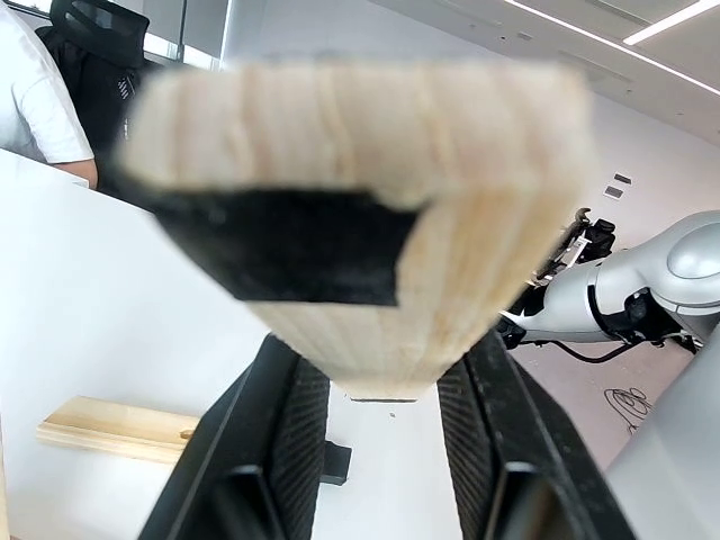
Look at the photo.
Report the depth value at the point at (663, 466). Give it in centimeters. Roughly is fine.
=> 18 cm
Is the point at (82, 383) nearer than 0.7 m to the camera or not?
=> yes
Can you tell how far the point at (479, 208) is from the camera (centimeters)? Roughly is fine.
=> 3 cm
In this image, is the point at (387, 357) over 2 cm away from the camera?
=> yes
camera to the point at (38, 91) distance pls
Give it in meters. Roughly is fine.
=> 0.75 m
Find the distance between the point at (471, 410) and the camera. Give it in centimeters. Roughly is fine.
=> 6 cm
